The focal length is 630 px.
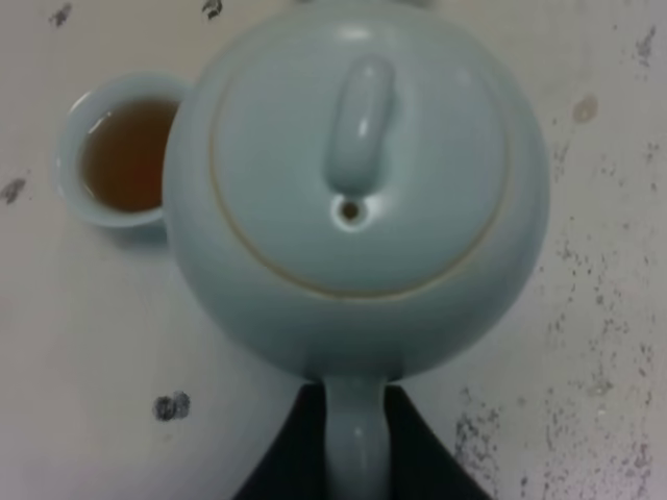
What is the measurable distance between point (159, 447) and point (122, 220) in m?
0.079

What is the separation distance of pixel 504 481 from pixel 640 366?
0.057 metres

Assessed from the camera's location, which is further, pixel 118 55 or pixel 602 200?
pixel 118 55

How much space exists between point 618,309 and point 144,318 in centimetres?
16.5

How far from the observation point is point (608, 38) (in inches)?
9.42

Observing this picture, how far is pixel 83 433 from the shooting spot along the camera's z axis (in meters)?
0.223

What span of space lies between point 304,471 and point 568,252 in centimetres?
15.5

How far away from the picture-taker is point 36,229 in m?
0.251

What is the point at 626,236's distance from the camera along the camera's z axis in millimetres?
216

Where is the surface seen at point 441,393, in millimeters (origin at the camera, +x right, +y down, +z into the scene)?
(34, 46, 209)

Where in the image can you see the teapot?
(354, 189)

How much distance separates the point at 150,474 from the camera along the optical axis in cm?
21.5

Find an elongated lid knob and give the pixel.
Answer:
(362,121)

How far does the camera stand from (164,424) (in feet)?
0.721

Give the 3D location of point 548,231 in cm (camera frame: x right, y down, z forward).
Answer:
(7.3, -0.8, 22.1)

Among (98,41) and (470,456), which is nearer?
(470,456)

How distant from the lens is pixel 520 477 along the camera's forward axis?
19.8 cm

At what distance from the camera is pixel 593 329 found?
20.8 cm

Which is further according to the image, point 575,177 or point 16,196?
point 16,196
